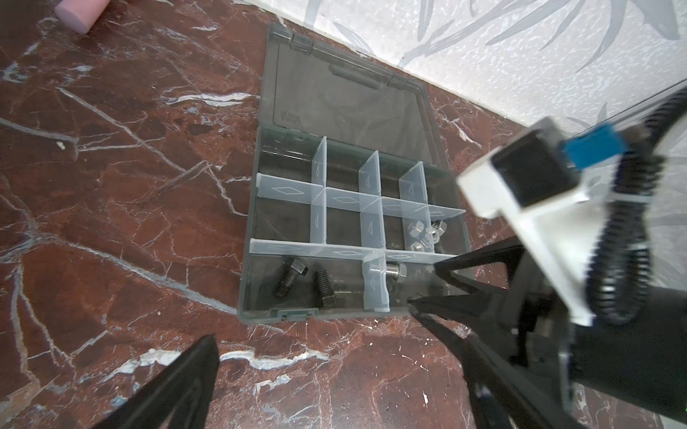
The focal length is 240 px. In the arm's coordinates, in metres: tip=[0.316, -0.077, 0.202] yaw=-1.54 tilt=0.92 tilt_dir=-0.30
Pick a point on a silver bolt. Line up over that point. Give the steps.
Silver bolt: pixel (393, 270)
Going straight down, the gripper lands at: (267, 331)
Offset right in the image ≈ 0.149 m
Offset up in the image ≈ 0.065 m
Image right, in the arm's axes = (cos(yaw), sin(yaw)) = (cos(-1.54), sin(-1.54)) = (0.031, -1.000)
Image up, in the arm's axes = (-sin(yaw), cos(yaw)) = (1.000, 0.031)
Move = offset right × image right + offset up × image up = 0.149 × (0.031, -1.000) + 0.065 × (1.000, 0.031) = (0.070, -0.147) m
New position = tip + move = (0.316, -0.077) + (0.070, -0.147) = (0.386, -0.224) m
Length of the move = √(0.070² + (-0.147)²) = 0.163 m
Already lined up (within 0.02 m)? 0.163 ≥ 0.02, so no
